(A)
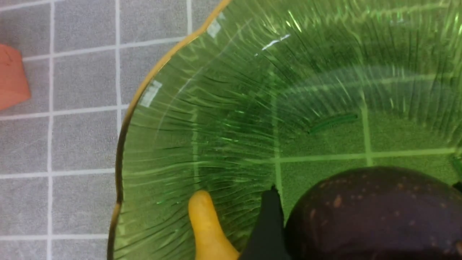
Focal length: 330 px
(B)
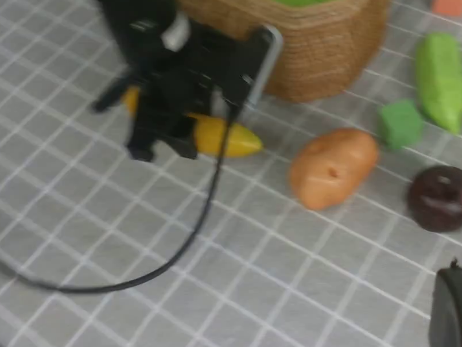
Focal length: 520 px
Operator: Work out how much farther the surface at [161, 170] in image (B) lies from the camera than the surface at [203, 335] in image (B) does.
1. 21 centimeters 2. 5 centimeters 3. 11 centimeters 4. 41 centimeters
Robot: 3
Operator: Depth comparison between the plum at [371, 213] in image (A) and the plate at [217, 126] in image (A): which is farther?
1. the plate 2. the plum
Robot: 1
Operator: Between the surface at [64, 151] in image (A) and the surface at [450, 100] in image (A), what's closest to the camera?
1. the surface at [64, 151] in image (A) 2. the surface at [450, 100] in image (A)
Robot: 2
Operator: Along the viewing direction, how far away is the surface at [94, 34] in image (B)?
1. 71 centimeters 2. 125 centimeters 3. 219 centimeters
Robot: 1
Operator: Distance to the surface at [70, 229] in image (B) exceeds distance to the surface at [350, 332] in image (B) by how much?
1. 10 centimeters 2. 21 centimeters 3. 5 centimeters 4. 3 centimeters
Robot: 1
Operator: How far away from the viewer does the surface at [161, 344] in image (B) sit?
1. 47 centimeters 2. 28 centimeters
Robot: 1
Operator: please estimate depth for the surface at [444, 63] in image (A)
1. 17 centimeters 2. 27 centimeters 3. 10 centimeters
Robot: 1
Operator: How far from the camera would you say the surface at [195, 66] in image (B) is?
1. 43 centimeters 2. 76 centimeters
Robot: 1
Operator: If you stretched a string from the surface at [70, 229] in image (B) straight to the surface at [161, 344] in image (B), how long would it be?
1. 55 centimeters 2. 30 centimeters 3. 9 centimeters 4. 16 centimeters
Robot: 4
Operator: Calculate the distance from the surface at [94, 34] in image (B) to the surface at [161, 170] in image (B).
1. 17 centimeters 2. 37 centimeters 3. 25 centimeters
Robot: 3
